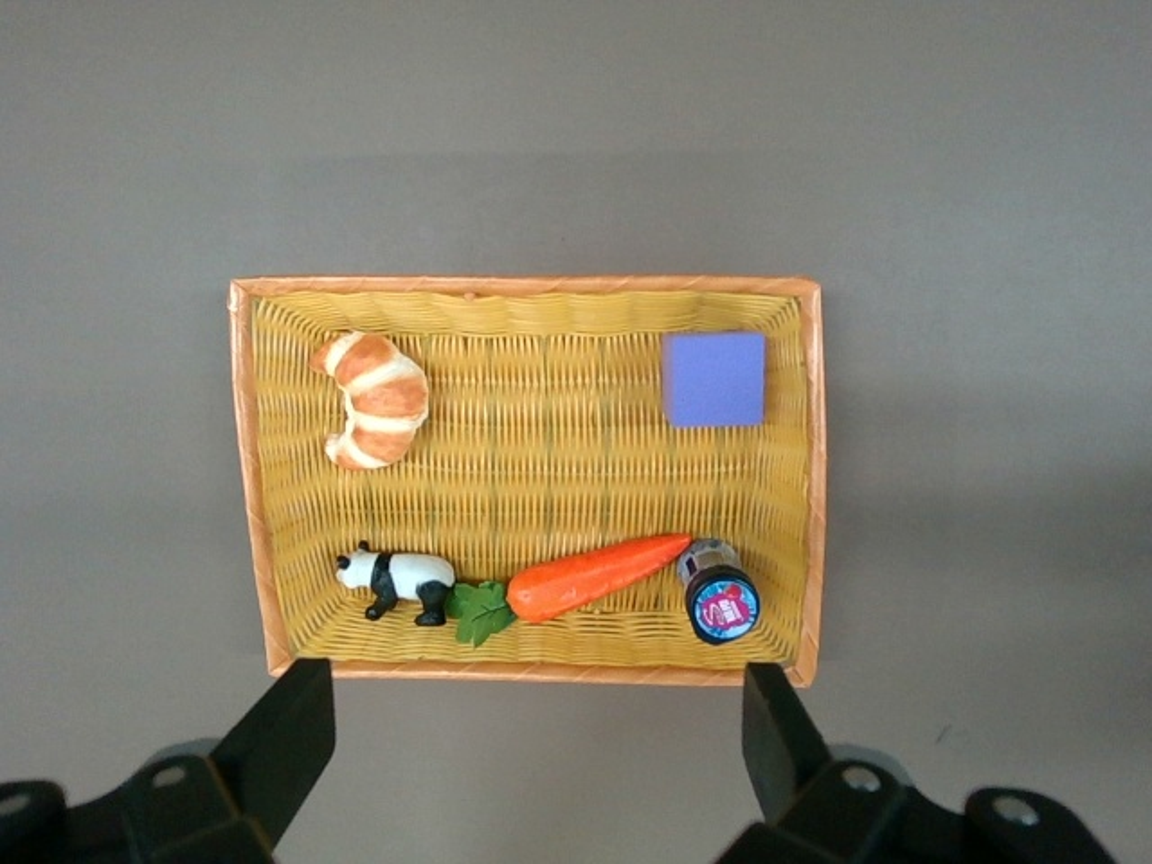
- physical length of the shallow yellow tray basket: 15.6in
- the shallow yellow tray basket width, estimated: 10.8in
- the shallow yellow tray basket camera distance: 21.0in
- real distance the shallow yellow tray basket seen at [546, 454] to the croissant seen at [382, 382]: 5.2in
